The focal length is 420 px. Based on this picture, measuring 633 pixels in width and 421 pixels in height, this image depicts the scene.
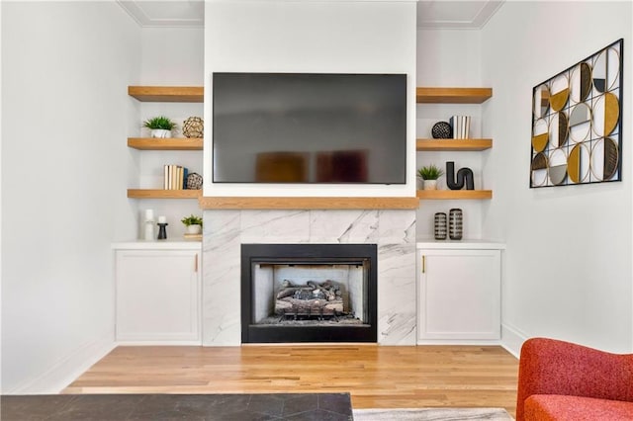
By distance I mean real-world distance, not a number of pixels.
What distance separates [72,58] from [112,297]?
1.78 m

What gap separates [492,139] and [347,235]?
5.04 feet

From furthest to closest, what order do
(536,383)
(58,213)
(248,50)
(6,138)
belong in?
(248,50) → (58,213) → (6,138) → (536,383)

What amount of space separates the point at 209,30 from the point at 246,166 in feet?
3.71

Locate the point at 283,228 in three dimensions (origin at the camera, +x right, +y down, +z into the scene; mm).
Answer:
(-265, 147, 3365)

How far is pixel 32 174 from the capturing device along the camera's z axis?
235cm

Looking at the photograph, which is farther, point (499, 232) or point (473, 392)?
point (499, 232)

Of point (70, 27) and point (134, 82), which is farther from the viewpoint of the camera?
point (134, 82)

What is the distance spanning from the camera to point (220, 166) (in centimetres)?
332

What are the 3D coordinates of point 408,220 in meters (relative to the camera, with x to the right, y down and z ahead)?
(0.75, 0.08, 3.39)

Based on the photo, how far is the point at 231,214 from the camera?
3369 millimetres

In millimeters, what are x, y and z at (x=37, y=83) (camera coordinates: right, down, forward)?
(-1598, -727, 2402)

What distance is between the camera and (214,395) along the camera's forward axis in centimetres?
153

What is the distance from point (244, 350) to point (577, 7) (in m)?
3.17

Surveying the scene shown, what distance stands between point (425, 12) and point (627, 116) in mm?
2066

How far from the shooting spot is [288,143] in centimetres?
333

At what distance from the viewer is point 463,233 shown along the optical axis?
3916mm

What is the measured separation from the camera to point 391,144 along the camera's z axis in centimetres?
335

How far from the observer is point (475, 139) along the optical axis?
3.66m

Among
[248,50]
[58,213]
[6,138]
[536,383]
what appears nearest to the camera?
[536,383]

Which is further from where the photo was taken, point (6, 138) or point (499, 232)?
point (499, 232)

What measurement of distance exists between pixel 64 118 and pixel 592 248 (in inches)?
127

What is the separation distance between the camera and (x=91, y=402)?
1.46 metres
